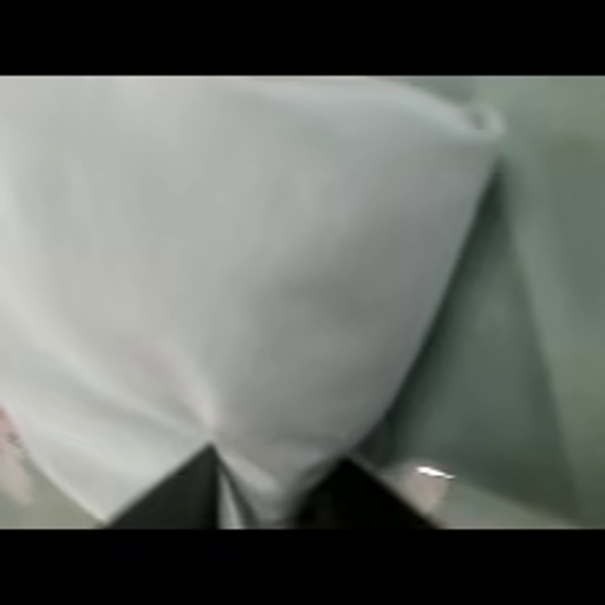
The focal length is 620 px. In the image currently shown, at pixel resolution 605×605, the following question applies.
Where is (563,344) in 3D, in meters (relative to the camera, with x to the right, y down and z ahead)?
(0.054, 0.001, 0.112)

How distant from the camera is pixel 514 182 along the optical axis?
0.105 metres

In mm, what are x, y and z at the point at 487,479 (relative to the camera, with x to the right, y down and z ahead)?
(50, 32, 139)

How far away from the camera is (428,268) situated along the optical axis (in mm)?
128

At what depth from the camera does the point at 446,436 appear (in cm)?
14.3

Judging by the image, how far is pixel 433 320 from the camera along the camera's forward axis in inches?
5.19

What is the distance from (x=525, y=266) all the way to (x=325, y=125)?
0.050m

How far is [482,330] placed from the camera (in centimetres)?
12.3

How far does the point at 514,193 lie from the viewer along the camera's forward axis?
0.348ft

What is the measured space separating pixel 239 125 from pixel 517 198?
0.069 meters

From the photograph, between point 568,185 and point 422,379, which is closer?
point 568,185

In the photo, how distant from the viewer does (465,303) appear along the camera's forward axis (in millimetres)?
124

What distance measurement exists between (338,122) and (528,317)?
0.178 feet

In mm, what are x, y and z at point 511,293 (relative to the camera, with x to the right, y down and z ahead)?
(46, -8, 114)

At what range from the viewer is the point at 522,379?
121mm

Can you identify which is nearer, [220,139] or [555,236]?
[555,236]

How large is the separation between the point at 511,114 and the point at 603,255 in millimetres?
27

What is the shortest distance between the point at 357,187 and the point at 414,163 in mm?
14

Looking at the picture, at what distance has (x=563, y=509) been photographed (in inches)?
5.00

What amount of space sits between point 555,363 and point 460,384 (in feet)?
0.074
